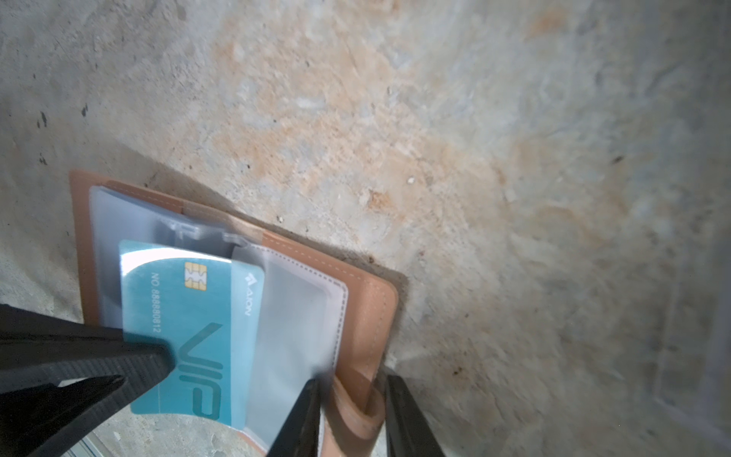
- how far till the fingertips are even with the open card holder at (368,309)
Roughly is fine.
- ~0.01 metres
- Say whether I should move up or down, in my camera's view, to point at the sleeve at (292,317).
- up
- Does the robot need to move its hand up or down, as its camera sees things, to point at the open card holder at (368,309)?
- up
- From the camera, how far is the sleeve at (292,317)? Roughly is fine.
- ~0.10 metres
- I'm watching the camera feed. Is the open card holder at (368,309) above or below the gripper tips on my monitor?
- above
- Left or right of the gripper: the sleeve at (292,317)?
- left
